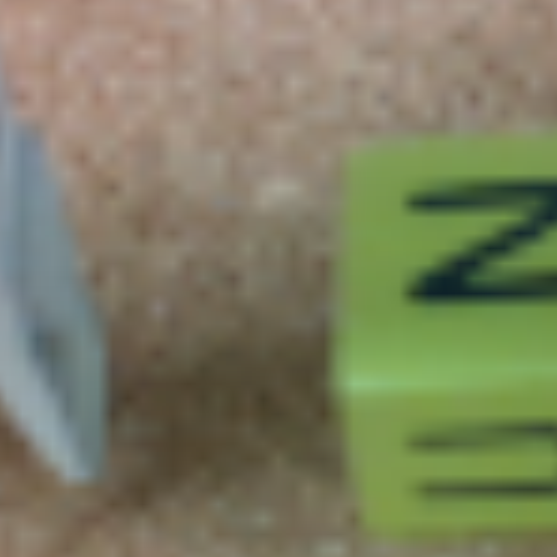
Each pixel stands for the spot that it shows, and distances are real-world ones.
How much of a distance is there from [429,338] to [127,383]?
0.048 meters

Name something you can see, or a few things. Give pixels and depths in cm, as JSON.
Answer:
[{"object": "yellow block", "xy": [504, 338], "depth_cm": 16.8}]

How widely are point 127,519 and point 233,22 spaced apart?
8.2cm

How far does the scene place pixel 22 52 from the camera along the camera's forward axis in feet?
0.789

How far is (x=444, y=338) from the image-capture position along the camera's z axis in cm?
16.9

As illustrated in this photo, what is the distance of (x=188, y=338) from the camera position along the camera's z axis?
20.5 centimetres

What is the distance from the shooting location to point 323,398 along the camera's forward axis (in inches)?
7.74

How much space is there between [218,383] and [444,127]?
49 millimetres

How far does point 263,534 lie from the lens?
18.7 centimetres

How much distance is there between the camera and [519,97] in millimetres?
220

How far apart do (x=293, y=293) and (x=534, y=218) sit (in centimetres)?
4.2

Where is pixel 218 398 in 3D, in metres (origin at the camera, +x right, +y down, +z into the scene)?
(-0.008, 0.015, 0.199)

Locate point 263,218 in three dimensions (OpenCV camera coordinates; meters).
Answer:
(-0.002, -0.008, 0.215)

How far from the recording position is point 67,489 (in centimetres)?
19.5

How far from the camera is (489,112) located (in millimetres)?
219
